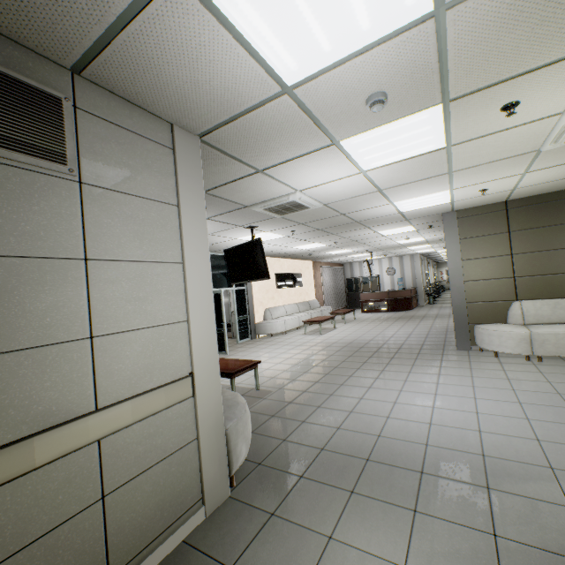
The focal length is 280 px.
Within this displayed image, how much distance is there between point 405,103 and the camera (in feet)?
7.92

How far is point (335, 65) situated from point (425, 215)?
232 inches

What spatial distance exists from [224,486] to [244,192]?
11.7 feet

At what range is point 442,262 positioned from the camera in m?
32.9

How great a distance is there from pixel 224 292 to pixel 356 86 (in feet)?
42.6

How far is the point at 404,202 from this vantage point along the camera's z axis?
18.2 feet

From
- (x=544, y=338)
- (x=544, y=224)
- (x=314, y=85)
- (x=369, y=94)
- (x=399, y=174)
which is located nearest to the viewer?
(x=314, y=85)

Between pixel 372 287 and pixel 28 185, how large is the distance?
18961 mm

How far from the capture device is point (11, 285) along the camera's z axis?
1.46 m

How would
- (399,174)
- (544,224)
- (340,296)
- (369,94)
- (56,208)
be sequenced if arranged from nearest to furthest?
1. (56,208)
2. (369,94)
3. (399,174)
4. (544,224)
5. (340,296)

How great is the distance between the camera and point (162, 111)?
2229 mm

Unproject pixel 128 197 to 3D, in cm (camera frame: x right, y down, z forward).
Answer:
(-111, -61, 204)

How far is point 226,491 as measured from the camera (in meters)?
2.53

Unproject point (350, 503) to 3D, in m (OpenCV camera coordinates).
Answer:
(0.56, 1.82, 2.33)

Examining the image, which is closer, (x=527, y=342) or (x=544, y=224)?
(x=527, y=342)

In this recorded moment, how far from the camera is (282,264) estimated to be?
526 inches

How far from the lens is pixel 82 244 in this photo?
1.76 m

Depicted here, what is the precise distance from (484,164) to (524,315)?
3.74 metres

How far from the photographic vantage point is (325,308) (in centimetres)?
1502

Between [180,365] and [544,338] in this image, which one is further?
[544,338]

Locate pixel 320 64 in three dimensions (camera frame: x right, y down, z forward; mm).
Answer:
(253, -1467, 1904)

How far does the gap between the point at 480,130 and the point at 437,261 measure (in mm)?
31278

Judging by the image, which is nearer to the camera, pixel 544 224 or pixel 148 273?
pixel 148 273
